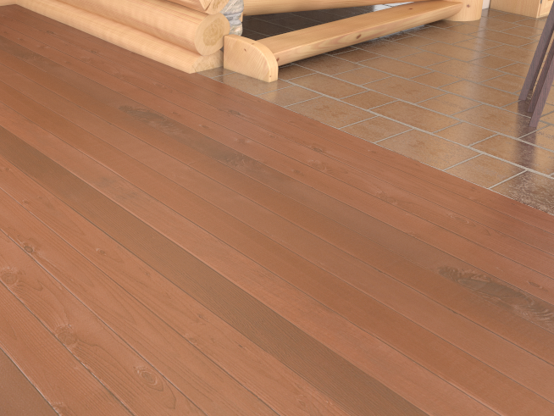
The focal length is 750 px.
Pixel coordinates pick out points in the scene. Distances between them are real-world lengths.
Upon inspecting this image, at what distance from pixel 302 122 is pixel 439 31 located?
3.01 meters

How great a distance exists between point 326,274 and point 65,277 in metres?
1.15

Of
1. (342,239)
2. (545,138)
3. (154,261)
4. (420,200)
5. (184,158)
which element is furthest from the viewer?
(545,138)

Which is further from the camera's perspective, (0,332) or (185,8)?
(185,8)

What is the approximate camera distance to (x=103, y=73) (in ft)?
19.0

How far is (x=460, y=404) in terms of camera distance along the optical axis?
2.70 m

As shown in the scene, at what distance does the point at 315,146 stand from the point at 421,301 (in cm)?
168

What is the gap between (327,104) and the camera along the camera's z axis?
5.39 m

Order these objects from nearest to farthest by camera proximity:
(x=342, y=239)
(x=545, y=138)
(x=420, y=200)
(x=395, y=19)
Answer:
(x=342, y=239) < (x=420, y=200) < (x=545, y=138) < (x=395, y=19)

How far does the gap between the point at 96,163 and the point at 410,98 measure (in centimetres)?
247

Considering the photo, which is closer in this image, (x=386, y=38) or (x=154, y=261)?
(x=154, y=261)

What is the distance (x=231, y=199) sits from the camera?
399cm

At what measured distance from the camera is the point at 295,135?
484 centimetres

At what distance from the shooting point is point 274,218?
383 centimetres

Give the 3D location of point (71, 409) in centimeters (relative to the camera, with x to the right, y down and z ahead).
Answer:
(-70, 68, 255)

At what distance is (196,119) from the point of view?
500 centimetres

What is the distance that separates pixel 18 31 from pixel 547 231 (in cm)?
507

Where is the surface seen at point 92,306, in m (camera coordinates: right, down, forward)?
(-0.76, 0.40, 3.07)

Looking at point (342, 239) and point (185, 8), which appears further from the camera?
point (185, 8)

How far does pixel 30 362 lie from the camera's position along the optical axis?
2.74m

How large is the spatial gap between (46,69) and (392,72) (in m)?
2.80

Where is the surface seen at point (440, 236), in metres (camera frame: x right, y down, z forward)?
(0.80, 0.14, 3.76)

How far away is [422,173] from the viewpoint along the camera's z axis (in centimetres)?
442
